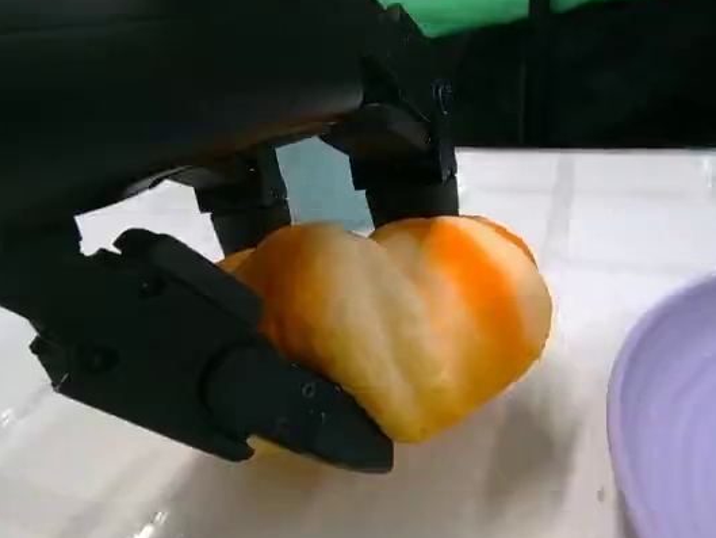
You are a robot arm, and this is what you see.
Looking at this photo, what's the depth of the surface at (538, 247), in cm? 28 centimetres
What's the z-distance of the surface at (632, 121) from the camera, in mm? 546 millimetres
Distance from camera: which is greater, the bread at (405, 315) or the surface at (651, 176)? The surface at (651, 176)
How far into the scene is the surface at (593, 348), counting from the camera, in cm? 20 centimetres
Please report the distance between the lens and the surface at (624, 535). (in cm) 13 centimetres
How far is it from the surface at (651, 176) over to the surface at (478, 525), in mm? 294 millimetres
